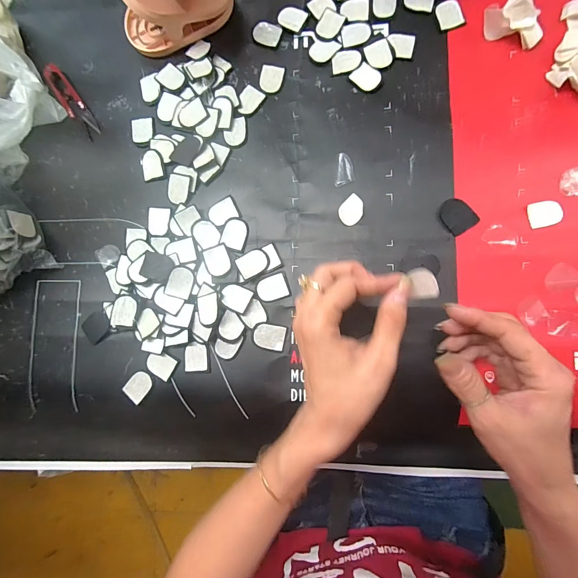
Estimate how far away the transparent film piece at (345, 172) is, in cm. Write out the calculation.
Edges: (344, 152), (340, 186)
Physical span ≈ 3.5 cm
Apparent span = √((344 - 340)² + (186 - 152)²) = 34 px
Focal length ≈ 310 px
Distance from the camera = focal length × physical span / apparent span = 310 × 3.5 / 34 = 31.9 cm
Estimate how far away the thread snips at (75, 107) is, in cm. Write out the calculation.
Edges: (43, 68), (92, 139)
Physical span ≈ 9.9 cm
Apparent span = √((92 - 43)² + (139 - 68)²) = 86 px
Distance from the camera = focal length × physical span / apparent span = 310 × 9.9 / 86 = 35.7 cm
